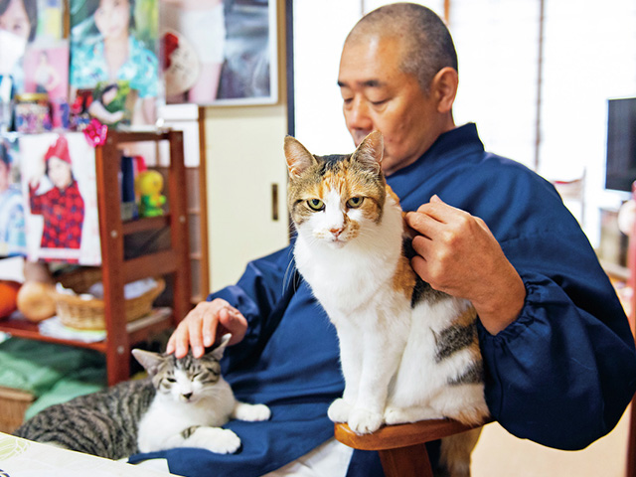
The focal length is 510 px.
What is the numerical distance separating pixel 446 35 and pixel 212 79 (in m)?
1.49

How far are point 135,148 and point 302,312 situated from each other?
1.84 metres

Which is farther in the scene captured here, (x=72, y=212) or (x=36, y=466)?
(x=72, y=212)

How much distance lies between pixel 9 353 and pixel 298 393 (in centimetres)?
181

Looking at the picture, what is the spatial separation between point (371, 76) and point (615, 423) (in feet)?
2.63

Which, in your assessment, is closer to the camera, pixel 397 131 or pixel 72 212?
pixel 397 131

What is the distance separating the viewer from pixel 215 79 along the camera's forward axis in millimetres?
2371

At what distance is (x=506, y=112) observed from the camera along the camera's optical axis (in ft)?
14.7

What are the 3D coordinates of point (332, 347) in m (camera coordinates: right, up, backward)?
(0.03, -0.23, -1.08)

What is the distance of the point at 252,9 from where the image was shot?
2.24m

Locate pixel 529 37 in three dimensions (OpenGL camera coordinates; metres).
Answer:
(1.81, 1.72, -4.38)

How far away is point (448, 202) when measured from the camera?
105 centimetres

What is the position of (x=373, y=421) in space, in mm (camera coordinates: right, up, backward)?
(86, -285, -795)

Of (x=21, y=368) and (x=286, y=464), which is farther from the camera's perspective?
(x=21, y=368)

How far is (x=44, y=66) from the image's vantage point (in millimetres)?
2432

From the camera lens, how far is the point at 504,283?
2.50ft

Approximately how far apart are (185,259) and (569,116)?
3.62 metres

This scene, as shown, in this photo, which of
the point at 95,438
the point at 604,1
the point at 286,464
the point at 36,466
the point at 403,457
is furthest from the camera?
the point at 604,1

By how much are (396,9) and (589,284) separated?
0.70 metres

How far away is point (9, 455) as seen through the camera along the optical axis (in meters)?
0.72

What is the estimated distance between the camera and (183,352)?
1076 millimetres

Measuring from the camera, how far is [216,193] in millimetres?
2502

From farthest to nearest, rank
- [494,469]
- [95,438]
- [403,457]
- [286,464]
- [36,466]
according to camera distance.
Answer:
[494,469]
[95,438]
[286,464]
[403,457]
[36,466]
